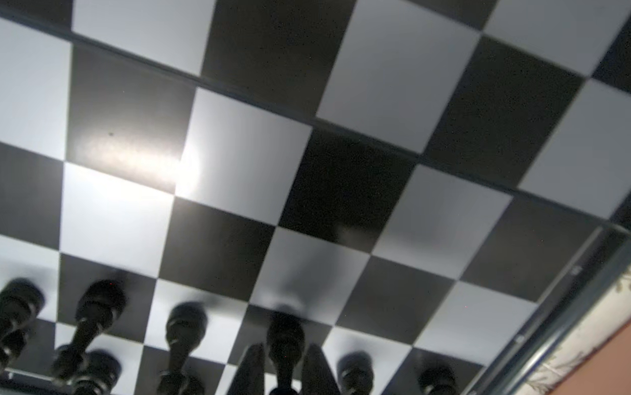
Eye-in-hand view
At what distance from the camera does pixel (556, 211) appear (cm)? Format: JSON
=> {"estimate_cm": 9.5}
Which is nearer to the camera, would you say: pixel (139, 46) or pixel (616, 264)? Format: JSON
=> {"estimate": "pixel (139, 46)"}
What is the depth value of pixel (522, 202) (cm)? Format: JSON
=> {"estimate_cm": 9.3}
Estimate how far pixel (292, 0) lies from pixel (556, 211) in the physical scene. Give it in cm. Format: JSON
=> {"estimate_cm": 8.4}
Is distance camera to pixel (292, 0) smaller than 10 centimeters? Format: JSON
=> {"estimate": true}
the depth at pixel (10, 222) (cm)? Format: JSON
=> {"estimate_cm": 8.4}
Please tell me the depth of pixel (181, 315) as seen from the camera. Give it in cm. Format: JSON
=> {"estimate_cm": 10.0}
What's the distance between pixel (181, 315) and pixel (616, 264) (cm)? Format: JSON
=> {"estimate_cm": 12.3}
